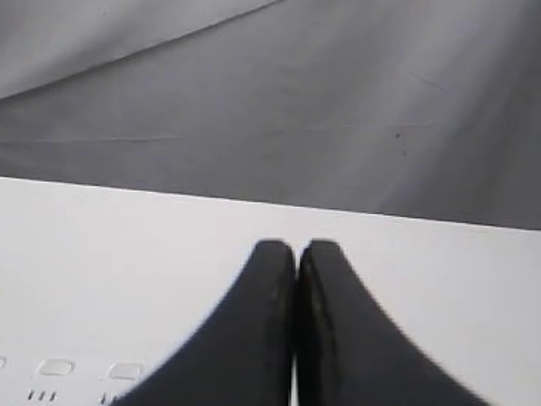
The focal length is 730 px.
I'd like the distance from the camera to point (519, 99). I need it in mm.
1240mm.
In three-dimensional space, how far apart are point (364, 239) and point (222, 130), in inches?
They're about 25in apart.
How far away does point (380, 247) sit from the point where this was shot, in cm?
Maybe 69cm.
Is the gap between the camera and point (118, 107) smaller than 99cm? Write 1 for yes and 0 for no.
0
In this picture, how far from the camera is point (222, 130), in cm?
The camera is 129cm from point (222, 130).
